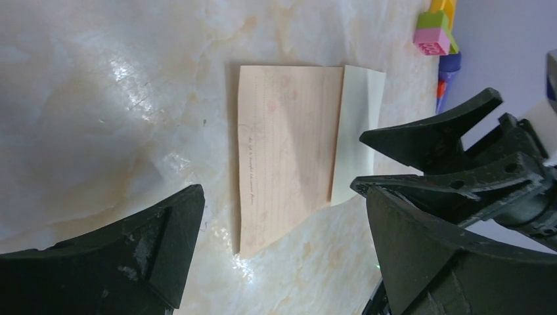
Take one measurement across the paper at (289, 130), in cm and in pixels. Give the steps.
Physical size ≈ 14.4 cm
Endpoints: (288, 232), (291, 67)
Size in the image = √((291 − 288)² + (232 − 67)²) = 165 px
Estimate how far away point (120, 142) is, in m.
0.135
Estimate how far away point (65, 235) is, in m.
0.126
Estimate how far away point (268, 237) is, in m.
0.241
